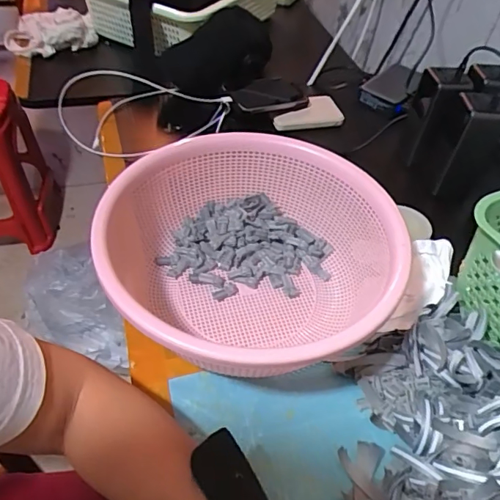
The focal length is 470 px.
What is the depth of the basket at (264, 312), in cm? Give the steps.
Endpoints: (91, 253), (411, 253)
Physical size ~ 31.9 cm
Size in pixels = 411 - 91 = 320 px
Distance = focal length * physical size / size in pixels = 470 * 31.9 / 320 = 46.9 cm
